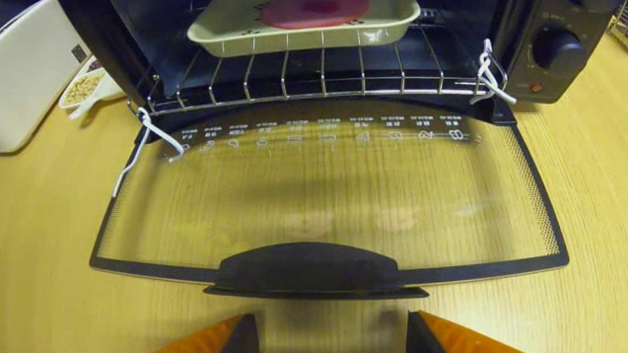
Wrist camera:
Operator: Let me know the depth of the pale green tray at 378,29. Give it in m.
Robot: 0.172
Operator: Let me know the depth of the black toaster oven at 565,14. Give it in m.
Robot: 0.129
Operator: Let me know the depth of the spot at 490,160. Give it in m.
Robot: 0.213
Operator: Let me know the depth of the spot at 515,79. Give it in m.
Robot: 0.193
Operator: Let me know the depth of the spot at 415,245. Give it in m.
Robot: 0.184
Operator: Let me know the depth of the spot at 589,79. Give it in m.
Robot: 0.252
